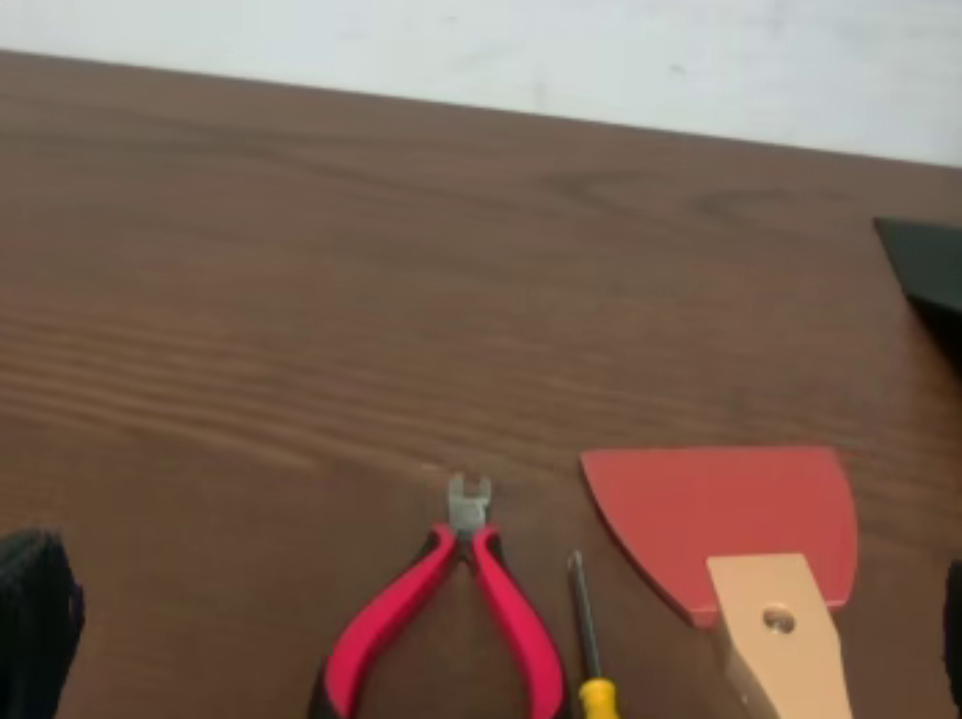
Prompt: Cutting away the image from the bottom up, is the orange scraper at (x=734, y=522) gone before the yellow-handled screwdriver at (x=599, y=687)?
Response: no

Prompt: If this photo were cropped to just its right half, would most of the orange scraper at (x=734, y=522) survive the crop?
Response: yes

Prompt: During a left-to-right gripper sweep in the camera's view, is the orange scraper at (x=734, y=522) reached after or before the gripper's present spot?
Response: after

